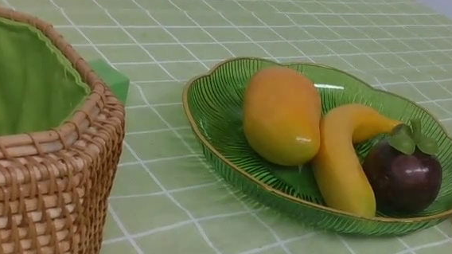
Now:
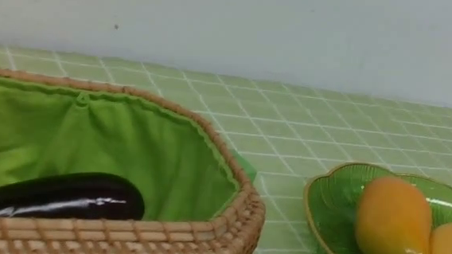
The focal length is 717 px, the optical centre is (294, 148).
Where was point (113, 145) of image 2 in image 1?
out of view
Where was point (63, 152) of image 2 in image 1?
out of view
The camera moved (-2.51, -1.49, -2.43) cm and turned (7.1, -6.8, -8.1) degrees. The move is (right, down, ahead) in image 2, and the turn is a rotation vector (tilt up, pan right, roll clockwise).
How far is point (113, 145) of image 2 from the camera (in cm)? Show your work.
Same point in image 1: out of view, so can't triangulate
Depth by eye ≈ 42.1 cm
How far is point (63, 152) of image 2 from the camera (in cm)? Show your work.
Same point in image 1: out of view, so can't triangulate
Depth by eye ≈ 41.4 cm
